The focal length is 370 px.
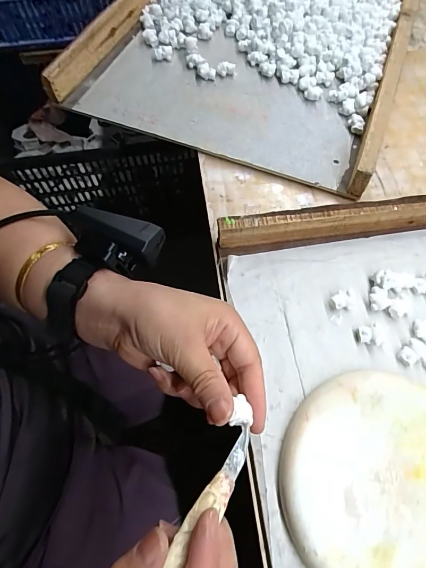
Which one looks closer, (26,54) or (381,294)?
(381,294)

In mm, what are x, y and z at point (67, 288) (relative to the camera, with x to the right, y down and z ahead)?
(-104, 2, 280)

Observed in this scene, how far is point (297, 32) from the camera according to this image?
1.620 feet

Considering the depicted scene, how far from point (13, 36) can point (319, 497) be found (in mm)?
1353

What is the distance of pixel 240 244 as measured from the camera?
0.385 m

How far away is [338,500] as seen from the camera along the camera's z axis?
28.6 centimetres

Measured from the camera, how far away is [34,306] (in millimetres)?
298

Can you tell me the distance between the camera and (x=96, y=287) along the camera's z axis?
278 millimetres

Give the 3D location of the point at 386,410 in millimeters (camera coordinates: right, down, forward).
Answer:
(145, 104, 310)

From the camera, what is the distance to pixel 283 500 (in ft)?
0.970

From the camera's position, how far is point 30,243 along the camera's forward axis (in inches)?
11.91

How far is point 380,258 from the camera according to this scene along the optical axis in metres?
0.382

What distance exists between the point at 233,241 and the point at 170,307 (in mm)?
138

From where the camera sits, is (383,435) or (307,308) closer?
(383,435)

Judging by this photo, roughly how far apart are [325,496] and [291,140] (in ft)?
1.227

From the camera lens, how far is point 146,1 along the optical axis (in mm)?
528

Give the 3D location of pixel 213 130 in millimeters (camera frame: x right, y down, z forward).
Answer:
(2, -190, 450)

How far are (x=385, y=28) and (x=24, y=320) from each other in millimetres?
635

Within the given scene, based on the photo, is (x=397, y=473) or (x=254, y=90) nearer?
(x=397, y=473)

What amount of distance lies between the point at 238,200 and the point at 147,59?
26.3 centimetres

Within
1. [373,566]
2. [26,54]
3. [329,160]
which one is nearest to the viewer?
[373,566]

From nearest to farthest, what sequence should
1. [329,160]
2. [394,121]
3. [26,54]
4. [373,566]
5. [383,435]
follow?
[373,566]
[383,435]
[329,160]
[394,121]
[26,54]

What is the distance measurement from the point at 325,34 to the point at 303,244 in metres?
0.335
